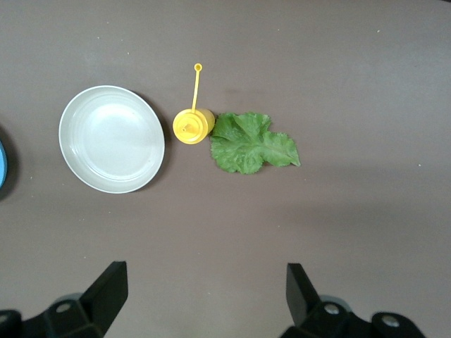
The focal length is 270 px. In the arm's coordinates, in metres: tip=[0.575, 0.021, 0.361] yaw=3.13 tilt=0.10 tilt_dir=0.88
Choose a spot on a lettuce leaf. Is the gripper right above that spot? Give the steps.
Lettuce leaf: at (243, 144)
Where the gripper would land: (231, 165)
Gap right in the image ≈ 0.023 m
Gap up in the image ≈ 0.039 m
Image right, in the arm's axes = (cos(yaw), sin(yaw)) = (cos(3.13), sin(3.13)) = (-1.000, 0.012)
Image up, in the arm's axes = (-sin(yaw), cos(yaw)) = (-0.012, -1.000)
Move = gap right · image right + gap up · image up = 0.023 · (-1.000, 0.012) + 0.039 · (-0.012, -1.000) = (-0.023, -0.039) m
Goal = tip + move = (0.575, 0.021) + (-0.023, -0.039) = (0.552, -0.018) m
Distance to move = √((-0.023)² + (-0.039)²) = 0.045 m
Lined up (within 0.02 m)? 0.045 ≥ 0.02, so no
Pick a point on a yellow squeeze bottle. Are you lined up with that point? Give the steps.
Yellow squeeze bottle: at (193, 123)
Where the gripper would land: (231, 165)
Gap right in the image ≈ -0.043 m
Gap up in the image ≈ 0.081 m
Image right, in the arm's axes = (cos(yaw), sin(yaw)) = (cos(3.13), sin(3.13)) = (-1.000, 0.012)
Image up, in the arm's axes = (-sin(yaw), cos(yaw)) = (-0.012, -1.000)
Move = gap right · image right + gap up · image up = -0.043 · (-1.000, 0.012) + 0.081 · (-0.012, -1.000) = (0.042, -0.082) m
Goal = tip + move = (0.575, 0.021) + (0.042, -0.082) = (0.617, -0.061) m
Distance to move = √(0.042² + (-0.082)²) = 0.092 m
Lined up (within 0.02 m)? 0.092 ≥ 0.02, so no
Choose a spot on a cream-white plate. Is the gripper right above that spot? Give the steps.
Cream-white plate: at (111, 137)
Where the gripper would land: (231, 165)
Gap right in the image ≈ -0.227 m
Gap up in the image ≈ 0.052 m
Image right, in the arm's axes = (cos(yaw), sin(yaw)) = (cos(3.13), sin(3.13)) = (-1.000, 0.012)
Image up, in the arm's axes = (-sin(yaw), cos(yaw)) = (-0.012, -1.000)
Move = gap right · image right + gap up · image up = -0.227 · (-1.000, 0.012) + 0.052 · (-0.012, -1.000) = (0.226, -0.055) m
Goal = tip + move = (0.575, 0.021) + (0.226, -0.055) = (0.801, -0.034) m
Distance to move = √(0.226² + (-0.055)²) = 0.233 m
Lined up (within 0.02 m)? 0.233 ≥ 0.02, so no
